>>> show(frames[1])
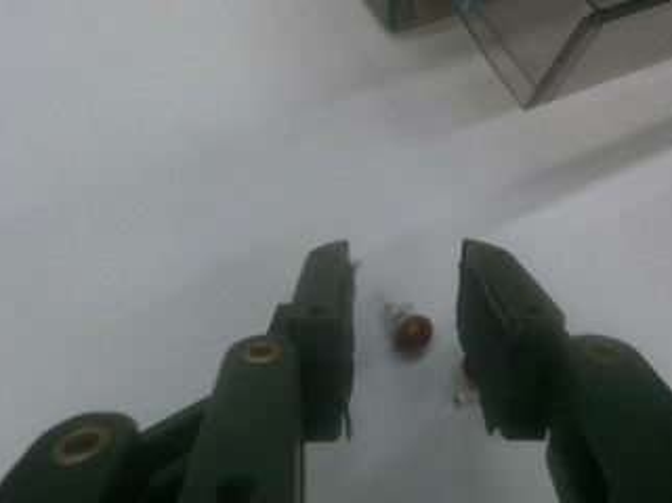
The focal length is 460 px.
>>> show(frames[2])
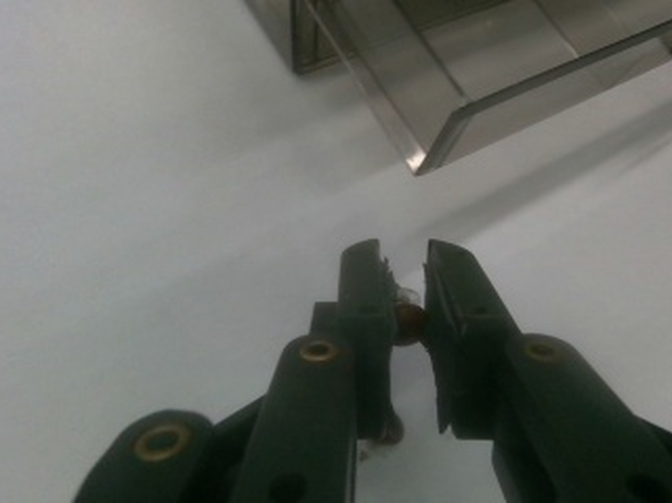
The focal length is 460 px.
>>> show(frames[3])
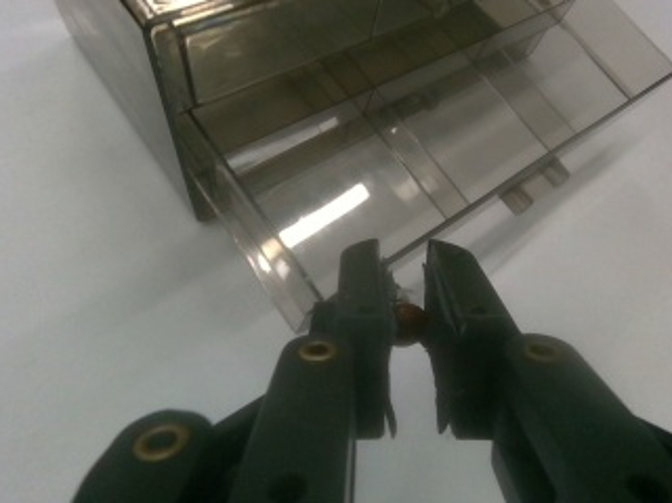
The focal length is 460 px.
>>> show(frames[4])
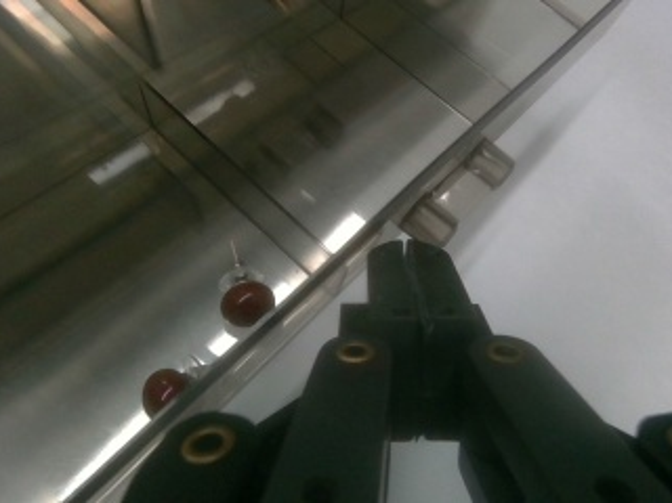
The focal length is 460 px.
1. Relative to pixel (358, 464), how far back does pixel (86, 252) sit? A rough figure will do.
81 millimeters.
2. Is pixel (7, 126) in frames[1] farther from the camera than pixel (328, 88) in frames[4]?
No.
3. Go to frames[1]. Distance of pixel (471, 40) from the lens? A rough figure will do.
174 millimeters.
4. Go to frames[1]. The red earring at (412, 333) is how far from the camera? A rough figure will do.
124 millimeters.
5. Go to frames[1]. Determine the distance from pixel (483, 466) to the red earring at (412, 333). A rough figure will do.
38 millimeters.
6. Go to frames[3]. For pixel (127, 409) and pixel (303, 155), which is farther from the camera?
Pixel (303, 155).
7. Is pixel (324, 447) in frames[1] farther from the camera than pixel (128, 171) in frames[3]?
No.
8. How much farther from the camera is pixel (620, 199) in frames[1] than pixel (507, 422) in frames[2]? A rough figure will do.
76 millimeters.
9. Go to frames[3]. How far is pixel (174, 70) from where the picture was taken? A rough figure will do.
129 millimeters.
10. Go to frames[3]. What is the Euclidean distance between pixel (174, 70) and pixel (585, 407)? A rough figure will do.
127 millimeters.
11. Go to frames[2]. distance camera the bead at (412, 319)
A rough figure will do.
92 millimeters.
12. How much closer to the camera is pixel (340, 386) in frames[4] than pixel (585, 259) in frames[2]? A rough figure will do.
98 millimeters.
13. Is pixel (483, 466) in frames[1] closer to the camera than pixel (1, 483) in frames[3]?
Yes.
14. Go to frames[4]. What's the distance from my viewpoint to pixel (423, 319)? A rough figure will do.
77 millimeters.
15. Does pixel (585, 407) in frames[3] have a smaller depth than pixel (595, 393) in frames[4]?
Yes.
